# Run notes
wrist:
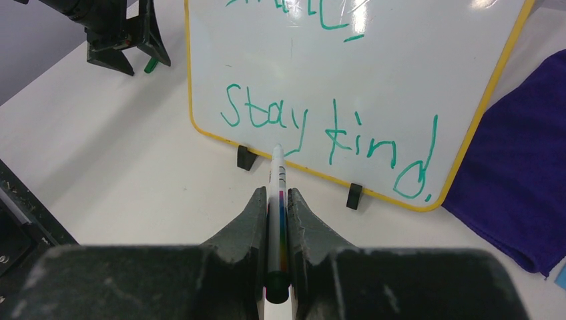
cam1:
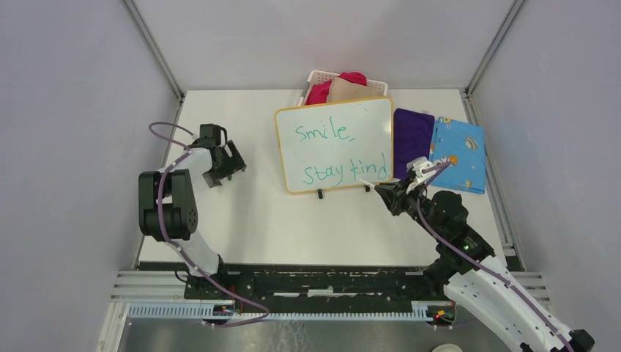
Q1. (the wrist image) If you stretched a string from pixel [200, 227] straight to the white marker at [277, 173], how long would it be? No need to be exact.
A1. The distance is about 25 cm.

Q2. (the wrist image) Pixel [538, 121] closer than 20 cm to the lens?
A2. Nope

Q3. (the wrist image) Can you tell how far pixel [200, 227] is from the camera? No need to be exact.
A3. Close to 37 cm.

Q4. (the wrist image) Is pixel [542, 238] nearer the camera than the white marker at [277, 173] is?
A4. Nope

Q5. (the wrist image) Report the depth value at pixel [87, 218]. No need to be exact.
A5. Maybe 41 cm.

